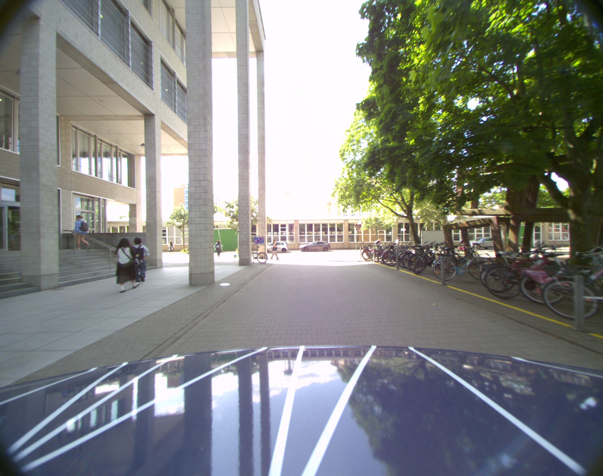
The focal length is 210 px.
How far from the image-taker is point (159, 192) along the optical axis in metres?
12.6

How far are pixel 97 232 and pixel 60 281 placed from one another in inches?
340

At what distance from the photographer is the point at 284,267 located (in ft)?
41.0

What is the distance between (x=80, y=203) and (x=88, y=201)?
2.65 ft

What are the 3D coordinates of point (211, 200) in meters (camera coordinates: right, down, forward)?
(-3.11, -1.37, 7.23)

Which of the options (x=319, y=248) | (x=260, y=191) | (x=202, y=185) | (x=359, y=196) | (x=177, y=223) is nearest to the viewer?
(x=202, y=185)

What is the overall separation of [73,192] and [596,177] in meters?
23.2

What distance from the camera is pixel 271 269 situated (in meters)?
11.6

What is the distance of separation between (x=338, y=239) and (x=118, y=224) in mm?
34389

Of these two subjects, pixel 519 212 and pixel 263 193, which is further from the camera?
pixel 263 193

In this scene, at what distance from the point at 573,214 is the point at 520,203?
3.49 meters

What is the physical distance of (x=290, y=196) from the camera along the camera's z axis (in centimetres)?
6349

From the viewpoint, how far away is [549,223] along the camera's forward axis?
8093mm

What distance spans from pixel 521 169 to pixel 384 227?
25155 millimetres

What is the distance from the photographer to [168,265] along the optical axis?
14.9m

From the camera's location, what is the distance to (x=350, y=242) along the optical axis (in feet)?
109

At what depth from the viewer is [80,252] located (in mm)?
10231

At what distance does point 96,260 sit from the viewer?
34.0 ft

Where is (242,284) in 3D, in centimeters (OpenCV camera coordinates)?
(-218, 162, 772)

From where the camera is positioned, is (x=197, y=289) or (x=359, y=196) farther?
(x=359, y=196)

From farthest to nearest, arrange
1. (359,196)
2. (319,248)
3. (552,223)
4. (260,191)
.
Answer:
(319,248) > (260,191) > (359,196) > (552,223)

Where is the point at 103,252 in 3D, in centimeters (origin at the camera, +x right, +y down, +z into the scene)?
(-1076, 68, 1143)

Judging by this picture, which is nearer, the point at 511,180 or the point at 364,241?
the point at 511,180
